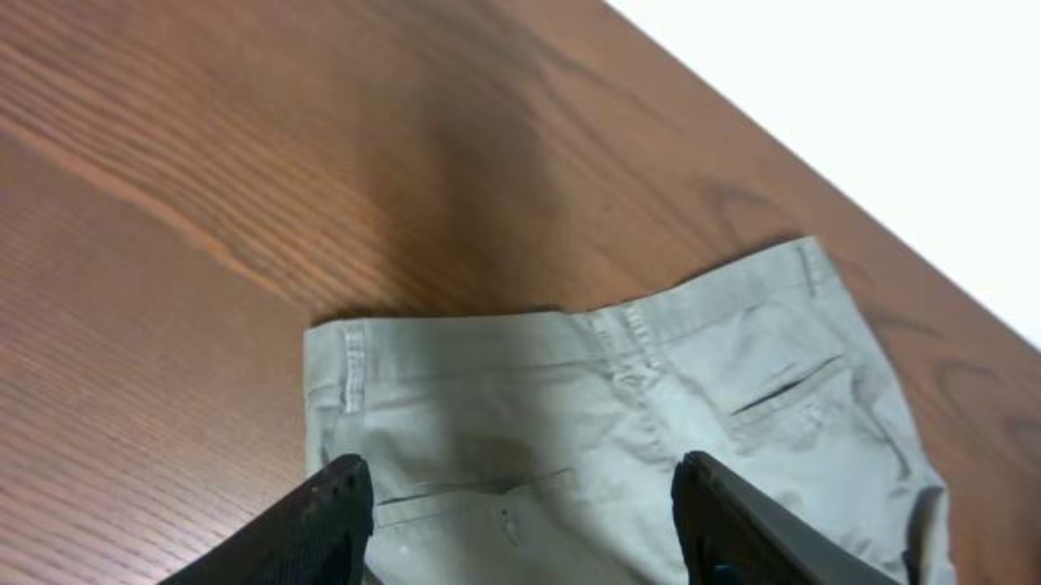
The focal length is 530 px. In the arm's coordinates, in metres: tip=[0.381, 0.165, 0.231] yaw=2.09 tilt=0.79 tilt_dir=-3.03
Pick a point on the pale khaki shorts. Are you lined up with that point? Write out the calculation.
Pale khaki shorts: at (522, 420)
Where the gripper would land, going straight down: (372, 444)
Offset right in the picture: about 0.095 m
Offset up in the picture: about 0.015 m
Picture right, in the arm's axes = (cos(yaw), sin(yaw)) = (cos(2.09), sin(2.09)) = (-0.496, 0.868)
Picture up, in the arm's axes = (-sin(yaw), cos(yaw)) = (-0.868, -0.496)
Move = offset right * picture right + offset up * picture up = 0.095 * (-0.496, 0.868) + 0.015 * (-0.868, -0.496) = (-0.060, 0.075) m
Target = tip + move = (0.381, 0.165) + (-0.060, 0.075) = (0.321, 0.240) m
Distance to move = sqrt((-0.060)^2 + 0.075^2) = 0.096 m
Lined up (within 0.02 m)? 0.096 >= 0.02, so no
